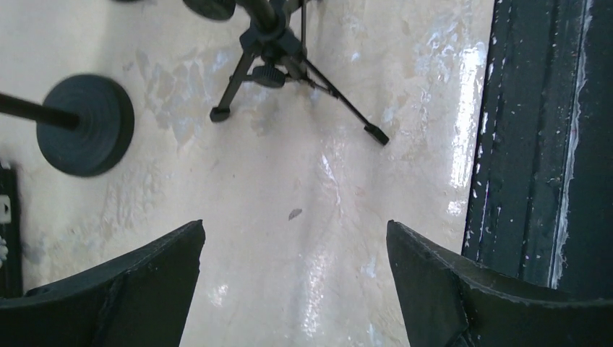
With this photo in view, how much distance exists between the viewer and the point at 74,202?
1.076 ft

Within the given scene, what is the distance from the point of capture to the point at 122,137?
0.31 m

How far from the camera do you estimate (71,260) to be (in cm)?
32.4

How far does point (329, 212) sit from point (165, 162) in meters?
0.17

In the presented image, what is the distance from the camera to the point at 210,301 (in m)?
0.29

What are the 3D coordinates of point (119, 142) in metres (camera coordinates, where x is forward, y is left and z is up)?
(0.309, 0.193, 0.034)

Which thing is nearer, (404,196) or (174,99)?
(404,196)

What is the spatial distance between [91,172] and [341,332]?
0.950 feet

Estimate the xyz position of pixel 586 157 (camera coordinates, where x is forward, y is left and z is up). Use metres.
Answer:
(0.227, -0.204, 0.014)

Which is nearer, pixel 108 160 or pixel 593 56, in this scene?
pixel 593 56

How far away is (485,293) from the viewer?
2.62 inches

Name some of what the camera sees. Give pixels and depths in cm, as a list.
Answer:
- small black tripod stand (271, 54): 19.9 cm

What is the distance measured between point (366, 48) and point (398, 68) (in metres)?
0.03

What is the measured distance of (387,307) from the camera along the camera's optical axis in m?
0.26

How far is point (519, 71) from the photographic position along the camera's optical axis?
0.803 ft

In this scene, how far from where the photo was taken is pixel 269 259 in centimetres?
28.0

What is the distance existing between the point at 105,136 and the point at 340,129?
23.4cm
